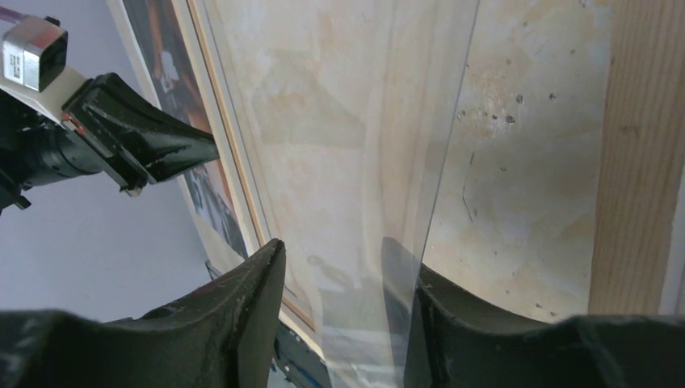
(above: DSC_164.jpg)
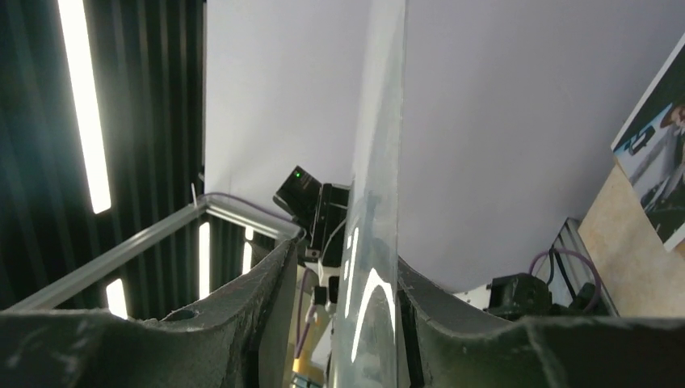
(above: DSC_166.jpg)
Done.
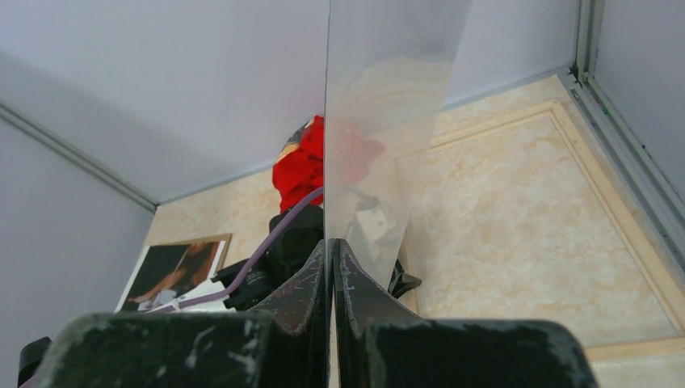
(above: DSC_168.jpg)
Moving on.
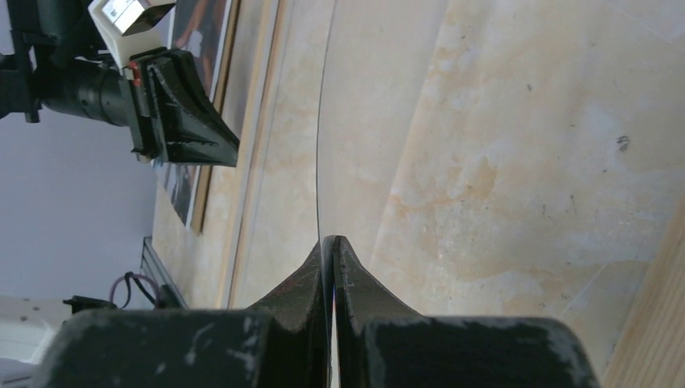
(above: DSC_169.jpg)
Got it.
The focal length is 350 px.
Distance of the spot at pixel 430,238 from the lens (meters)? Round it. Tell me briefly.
It's about 0.19 meters away.
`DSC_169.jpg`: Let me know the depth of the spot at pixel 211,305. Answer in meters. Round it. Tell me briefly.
The spot at pixel 211,305 sits about 0.44 meters away.
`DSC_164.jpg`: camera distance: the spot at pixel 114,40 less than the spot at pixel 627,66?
No
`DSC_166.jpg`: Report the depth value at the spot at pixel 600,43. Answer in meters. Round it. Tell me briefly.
I'd estimate 0.60 meters.
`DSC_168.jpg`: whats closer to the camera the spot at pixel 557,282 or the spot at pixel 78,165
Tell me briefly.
The spot at pixel 557,282 is in front.
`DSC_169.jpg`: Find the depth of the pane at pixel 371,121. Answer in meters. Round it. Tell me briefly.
Looks like 0.23 meters.
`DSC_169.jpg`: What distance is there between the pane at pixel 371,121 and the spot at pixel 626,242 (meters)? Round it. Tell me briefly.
About 0.15 meters.
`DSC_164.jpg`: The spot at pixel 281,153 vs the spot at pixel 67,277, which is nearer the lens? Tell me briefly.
I'd say the spot at pixel 281,153.
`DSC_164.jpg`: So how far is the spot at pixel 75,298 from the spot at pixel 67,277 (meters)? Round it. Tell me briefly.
About 0.05 meters, straight-line.
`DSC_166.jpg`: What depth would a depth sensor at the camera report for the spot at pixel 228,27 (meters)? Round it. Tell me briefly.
0.82 meters or so.
